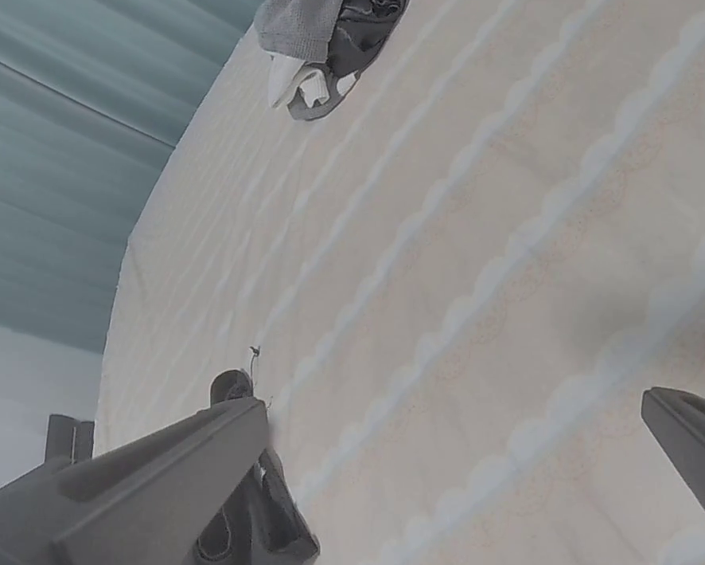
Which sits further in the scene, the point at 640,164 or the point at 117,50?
the point at 117,50

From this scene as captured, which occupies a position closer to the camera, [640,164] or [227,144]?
[640,164]

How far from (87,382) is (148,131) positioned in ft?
5.548

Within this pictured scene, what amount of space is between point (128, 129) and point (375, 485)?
6.110 ft

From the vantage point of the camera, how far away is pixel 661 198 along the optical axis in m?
0.141

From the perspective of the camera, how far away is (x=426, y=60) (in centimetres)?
30.9

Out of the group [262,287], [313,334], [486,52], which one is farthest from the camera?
[262,287]

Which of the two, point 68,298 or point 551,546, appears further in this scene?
point 68,298

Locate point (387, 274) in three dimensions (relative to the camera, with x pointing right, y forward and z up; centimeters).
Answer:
(2.4, 28.1, 0.5)

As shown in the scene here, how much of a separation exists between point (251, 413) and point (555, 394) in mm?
131

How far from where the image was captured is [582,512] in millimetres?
147

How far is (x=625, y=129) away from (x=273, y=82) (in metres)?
0.385

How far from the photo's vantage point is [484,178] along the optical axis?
230mm

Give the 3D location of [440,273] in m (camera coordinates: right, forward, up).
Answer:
(0.052, 0.242, 0.004)

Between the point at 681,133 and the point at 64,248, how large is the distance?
2.500 metres

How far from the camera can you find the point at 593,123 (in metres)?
0.175

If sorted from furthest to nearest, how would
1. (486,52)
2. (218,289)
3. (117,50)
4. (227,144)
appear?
(117,50), (227,144), (218,289), (486,52)

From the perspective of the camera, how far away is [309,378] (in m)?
0.330

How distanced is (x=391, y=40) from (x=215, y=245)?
393 millimetres

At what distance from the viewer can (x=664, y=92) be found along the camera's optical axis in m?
0.144

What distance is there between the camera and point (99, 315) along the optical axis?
7.916 feet

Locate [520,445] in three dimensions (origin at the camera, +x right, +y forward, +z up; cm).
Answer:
(7.2, 17.5, -7.6)

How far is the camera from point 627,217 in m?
0.153
